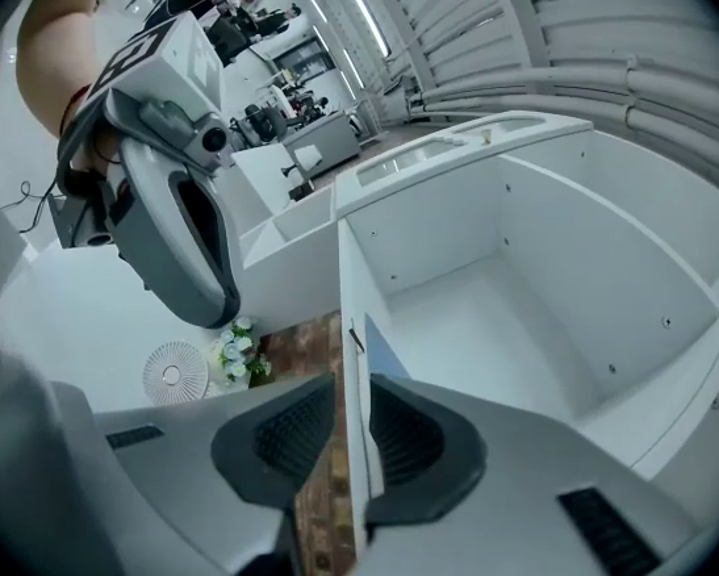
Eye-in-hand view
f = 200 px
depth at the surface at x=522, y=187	10 inches
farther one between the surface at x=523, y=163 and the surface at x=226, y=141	the surface at x=523, y=163
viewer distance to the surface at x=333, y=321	24 inches
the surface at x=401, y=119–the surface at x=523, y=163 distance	149 inches
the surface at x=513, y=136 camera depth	11 inches
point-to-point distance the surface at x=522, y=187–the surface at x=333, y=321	23 inches
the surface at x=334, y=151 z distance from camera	83 inches
